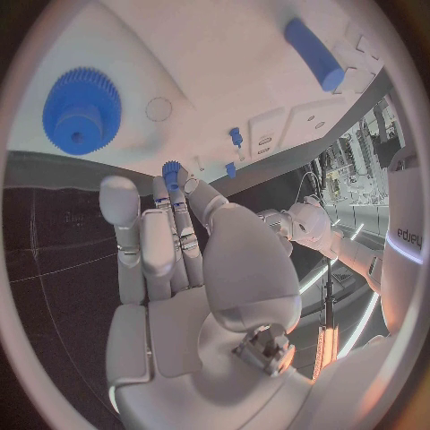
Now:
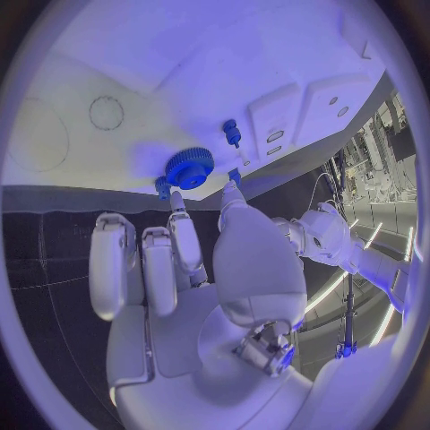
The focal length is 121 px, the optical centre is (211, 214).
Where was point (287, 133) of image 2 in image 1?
[274, 139]
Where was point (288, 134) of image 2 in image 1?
[274, 140]
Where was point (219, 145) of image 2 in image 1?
[223, 144]
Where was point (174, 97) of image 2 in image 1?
[206, 109]
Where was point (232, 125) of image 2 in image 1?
[237, 132]
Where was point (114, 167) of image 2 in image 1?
[144, 151]
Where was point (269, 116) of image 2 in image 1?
[262, 128]
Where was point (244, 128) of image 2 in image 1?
[244, 134]
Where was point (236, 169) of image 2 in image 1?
[232, 163]
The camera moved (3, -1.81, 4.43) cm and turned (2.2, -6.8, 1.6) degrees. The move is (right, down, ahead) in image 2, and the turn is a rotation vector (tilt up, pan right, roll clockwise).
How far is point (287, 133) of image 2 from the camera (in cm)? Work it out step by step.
In image 1: (274, 139)
Lens distortion: too large to triangulate
Depth ≈ 13.3 cm
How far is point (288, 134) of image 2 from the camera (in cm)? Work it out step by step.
In image 1: (274, 140)
Lens distortion: too large to triangulate
Depth ≈ 13.5 cm
